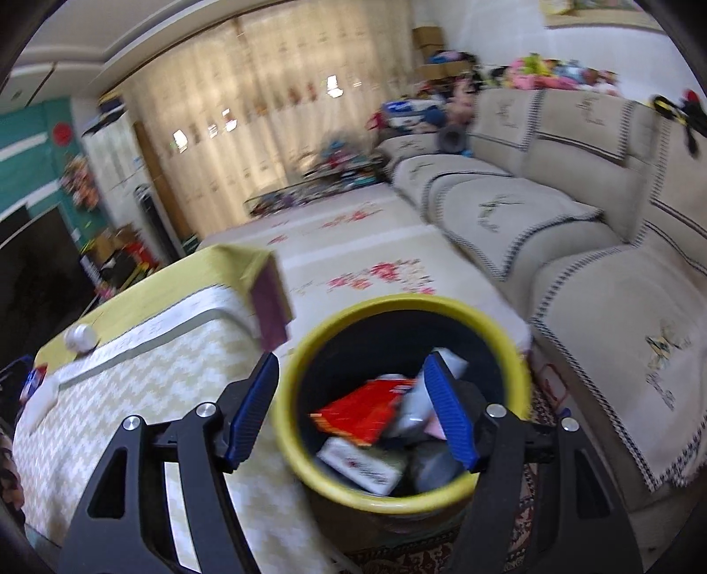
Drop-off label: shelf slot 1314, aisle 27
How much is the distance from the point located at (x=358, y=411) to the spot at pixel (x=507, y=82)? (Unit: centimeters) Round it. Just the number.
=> 205
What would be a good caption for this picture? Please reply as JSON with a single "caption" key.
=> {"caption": "A gripper reaches over a bin in a cluttered living room"}
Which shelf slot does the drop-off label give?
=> The label gives shelf slot 1314.
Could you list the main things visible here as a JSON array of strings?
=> ["gripper jaws with blue pads", "round bin with a yellow rim", "red packet", "sofa with covers", "stuffed toys", "curtains", "cloth-covered table", "dark TV screen"]
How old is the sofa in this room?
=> Can't tell from the photo.
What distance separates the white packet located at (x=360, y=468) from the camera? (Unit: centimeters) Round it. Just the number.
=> 21
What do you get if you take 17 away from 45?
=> Taking 17 away from 45 leaves 28.
